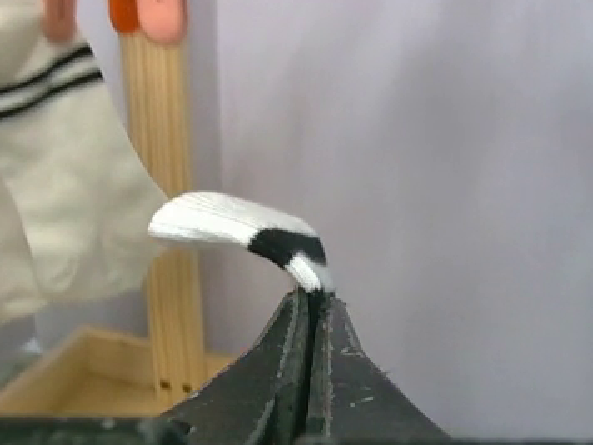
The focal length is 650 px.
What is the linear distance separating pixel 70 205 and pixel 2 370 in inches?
14.47

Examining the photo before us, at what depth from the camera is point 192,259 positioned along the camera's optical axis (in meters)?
0.560

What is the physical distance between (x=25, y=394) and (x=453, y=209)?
1.316ft

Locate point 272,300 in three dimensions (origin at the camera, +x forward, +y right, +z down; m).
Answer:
(0.633, -0.022, 0.076)

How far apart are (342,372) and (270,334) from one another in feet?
0.079

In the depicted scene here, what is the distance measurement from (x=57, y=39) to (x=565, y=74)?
354mm

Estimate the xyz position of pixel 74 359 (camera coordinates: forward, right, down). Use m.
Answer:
(0.635, -0.211, 0.131)

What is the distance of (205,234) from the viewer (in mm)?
150

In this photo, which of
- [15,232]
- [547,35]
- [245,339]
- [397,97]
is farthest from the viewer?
[245,339]

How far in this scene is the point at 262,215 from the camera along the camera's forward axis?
153 millimetres

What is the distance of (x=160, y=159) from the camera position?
0.526 m

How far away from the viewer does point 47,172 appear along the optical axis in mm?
390

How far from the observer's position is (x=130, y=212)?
0.423 metres

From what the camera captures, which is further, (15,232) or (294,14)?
(294,14)

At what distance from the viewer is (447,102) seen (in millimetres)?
516

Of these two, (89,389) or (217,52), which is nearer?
(217,52)

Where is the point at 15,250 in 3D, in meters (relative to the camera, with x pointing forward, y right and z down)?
(0.412, -0.171, 0.018)

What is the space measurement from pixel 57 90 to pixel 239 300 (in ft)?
1.043

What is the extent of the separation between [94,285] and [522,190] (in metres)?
0.334

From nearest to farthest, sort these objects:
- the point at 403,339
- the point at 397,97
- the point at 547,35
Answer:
the point at 547,35, the point at 397,97, the point at 403,339

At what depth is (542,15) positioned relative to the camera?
474mm

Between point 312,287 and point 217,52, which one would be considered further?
point 217,52

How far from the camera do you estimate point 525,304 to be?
552 mm
